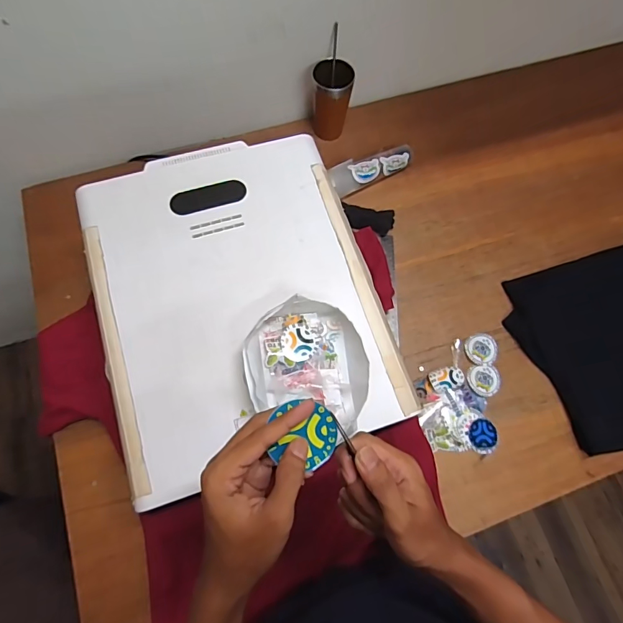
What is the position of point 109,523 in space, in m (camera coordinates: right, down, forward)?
(-0.328, 0.343, 0.676)

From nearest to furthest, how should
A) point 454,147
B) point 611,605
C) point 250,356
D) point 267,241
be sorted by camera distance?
point 250,356, point 267,241, point 454,147, point 611,605

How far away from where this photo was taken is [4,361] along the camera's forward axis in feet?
4.886

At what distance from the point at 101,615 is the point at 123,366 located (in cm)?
38.9

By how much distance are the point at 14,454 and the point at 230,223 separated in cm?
134.6

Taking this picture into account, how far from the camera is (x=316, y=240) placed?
0.658 metres

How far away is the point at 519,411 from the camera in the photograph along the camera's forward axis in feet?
2.470

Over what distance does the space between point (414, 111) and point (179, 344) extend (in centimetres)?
79.9

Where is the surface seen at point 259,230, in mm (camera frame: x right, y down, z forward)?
(-82, -128, 658)

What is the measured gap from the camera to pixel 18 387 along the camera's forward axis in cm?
147.4

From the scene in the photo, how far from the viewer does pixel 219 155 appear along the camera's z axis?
70.7cm

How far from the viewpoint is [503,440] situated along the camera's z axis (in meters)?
0.737

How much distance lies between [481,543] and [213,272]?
4.171ft

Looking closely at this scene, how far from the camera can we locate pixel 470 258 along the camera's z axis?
0.860 metres

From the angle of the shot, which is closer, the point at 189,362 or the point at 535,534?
the point at 189,362

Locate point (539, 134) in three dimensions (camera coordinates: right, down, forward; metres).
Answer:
(0.557, -0.431, 1.016)

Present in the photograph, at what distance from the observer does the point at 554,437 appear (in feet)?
2.432

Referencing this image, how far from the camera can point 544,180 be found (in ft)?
2.998

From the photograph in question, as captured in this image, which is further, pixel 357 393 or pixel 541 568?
pixel 541 568

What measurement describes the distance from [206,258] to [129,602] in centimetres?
55.2

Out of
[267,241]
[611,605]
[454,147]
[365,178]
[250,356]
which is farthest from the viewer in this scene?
[611,605]

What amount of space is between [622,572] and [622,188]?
1.288 m

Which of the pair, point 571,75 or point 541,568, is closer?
point 571,75
